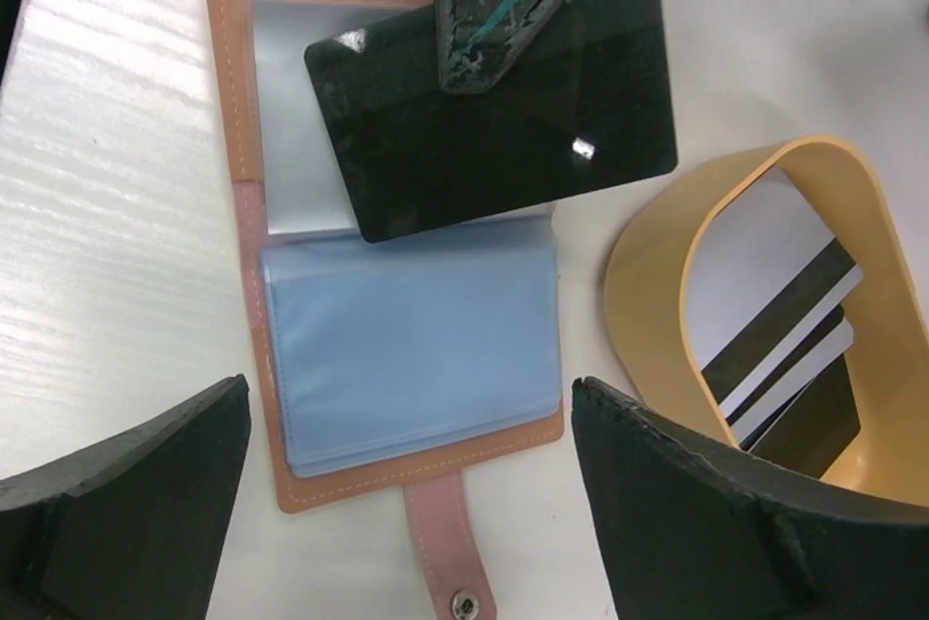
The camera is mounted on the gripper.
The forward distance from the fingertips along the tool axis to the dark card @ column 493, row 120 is 0.049 metres.
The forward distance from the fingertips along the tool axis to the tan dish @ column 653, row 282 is 0.043 metres.
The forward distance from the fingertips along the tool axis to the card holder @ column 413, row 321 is 0.030 metres.
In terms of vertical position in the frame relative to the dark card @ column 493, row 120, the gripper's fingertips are further down.
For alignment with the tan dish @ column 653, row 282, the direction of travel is right.
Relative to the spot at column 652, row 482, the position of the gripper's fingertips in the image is higher.
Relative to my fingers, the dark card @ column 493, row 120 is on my right.
